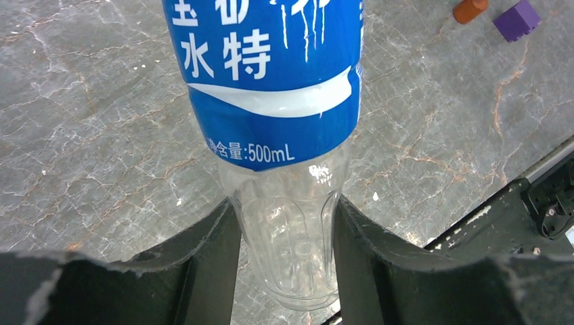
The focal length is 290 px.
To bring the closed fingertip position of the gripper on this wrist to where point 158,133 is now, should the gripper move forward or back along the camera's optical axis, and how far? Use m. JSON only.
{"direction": "forward", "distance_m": 0.114}

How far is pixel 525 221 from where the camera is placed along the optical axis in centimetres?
36.3

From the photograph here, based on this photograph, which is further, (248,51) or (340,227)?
(340,227)

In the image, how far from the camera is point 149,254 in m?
0.076

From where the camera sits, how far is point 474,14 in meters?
0.387

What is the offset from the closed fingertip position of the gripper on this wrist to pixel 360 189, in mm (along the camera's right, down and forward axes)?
(74, 9, 159)

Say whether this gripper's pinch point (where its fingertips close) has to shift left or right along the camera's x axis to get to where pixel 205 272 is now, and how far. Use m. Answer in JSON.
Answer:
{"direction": "left", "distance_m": 0.021}

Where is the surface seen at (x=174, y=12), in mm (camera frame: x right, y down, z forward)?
(-32, -41, 78)

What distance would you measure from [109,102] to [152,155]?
6.0cm

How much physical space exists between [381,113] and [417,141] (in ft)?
0.179

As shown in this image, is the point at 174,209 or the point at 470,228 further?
the point at 470,228

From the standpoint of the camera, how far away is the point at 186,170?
26.3cm

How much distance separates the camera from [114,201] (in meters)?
0.243

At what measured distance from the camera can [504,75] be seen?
0.407 metres

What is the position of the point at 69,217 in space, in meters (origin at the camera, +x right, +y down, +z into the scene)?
(-0.178, 0.043, 0.232)

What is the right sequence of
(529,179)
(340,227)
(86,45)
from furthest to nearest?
1. (529,179)
2. (86,45)
3. (340,227)

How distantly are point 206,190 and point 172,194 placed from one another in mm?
29

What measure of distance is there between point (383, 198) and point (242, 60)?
0.269m

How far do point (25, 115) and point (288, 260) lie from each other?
25.1 cm

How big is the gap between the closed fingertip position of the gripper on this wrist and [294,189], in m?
0.031

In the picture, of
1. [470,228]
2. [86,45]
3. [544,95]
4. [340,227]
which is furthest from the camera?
[544,95]

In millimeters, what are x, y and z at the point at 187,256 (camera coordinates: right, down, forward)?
(-27, 24, 74)

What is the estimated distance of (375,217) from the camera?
0.307 meters

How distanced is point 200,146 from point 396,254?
22.8cm

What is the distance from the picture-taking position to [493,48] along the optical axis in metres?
0.411

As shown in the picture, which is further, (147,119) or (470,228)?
(470,228)

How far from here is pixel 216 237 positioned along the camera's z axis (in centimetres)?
9.0
